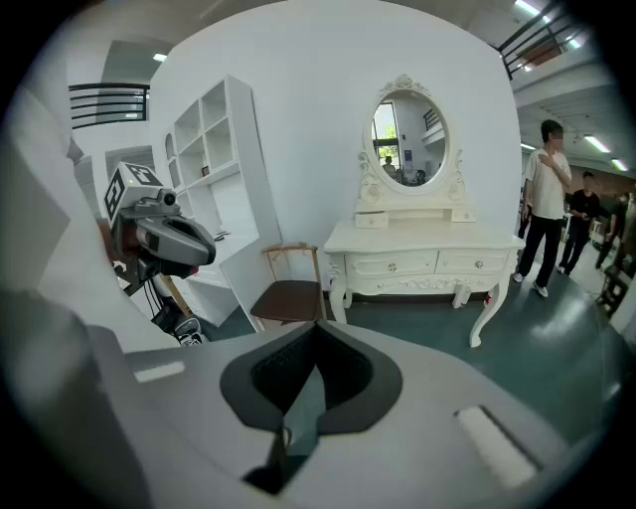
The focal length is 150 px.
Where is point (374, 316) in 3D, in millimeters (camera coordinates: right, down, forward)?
(450, 527, 1121)

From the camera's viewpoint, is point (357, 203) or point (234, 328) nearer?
point (357, 203)

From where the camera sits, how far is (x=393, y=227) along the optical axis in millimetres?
781

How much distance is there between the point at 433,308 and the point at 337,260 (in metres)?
1.032

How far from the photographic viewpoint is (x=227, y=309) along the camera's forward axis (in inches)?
54.32

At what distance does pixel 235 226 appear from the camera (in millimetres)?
1308

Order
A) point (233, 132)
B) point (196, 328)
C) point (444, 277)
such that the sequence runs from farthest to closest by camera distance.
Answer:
point (196, 328) → point (233, 132) → point (444, 277)

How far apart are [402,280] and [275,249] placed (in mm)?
818

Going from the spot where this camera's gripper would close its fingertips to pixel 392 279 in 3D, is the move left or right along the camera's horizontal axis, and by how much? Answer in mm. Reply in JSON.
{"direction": "right", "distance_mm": 333}

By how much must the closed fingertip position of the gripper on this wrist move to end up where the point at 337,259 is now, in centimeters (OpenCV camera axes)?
(9.2, -1.6, 56.5)

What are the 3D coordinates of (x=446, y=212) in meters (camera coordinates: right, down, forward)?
(0.779, -0.240, 0.735)

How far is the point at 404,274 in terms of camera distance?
59.6 cm

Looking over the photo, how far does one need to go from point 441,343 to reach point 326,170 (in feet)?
4.724

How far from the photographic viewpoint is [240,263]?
874 mm

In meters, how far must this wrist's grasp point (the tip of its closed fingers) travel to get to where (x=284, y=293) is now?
0.935

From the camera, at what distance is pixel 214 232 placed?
52.70 inches

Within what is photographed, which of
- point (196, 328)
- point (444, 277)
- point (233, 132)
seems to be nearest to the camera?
point (444, 277)

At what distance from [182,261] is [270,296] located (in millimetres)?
914

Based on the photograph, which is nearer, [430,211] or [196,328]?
[430,211]

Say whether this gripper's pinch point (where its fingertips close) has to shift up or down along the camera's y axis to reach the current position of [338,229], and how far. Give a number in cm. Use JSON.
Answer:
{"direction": "up", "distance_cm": 18.7}

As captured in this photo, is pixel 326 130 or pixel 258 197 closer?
pixel 326 130

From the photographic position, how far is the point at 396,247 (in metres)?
0.572

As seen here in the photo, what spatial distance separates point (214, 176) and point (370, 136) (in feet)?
3.927

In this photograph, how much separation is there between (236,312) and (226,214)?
1.013 m

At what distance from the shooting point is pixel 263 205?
1.092 m

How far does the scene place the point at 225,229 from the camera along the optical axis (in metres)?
1.370

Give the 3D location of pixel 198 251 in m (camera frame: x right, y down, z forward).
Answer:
(-0.130, -0.001, 0.137)
